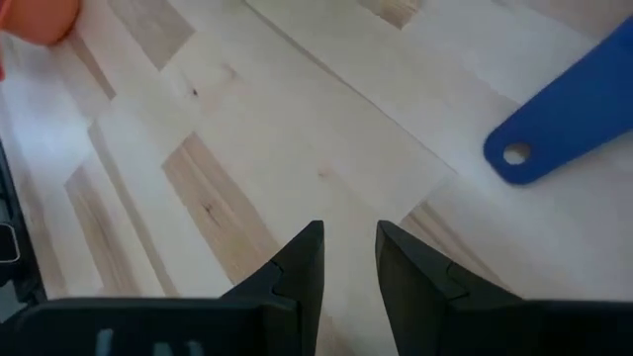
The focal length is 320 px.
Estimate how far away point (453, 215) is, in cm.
15.3
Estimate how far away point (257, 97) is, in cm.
21.7
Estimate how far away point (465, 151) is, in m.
0.158
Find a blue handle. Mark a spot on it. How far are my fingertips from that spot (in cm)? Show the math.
Where the fingertips would meet: at (353, 236), depth ≈ 10.9 cm
Blue handle: at (564, 118), depth ≈ 13.0 cm
Forward = object depth - fingertip depth = 13.0 - 10.9 = 2.1 cm
Right of the fingertips ≈ 8.9 cm
Down from the fingertips ≈ -4.4 cm
Distance = √(forward² + right² + down²) = √(2.1² + 8.9² + (-4.4)²) = 10.1 cm
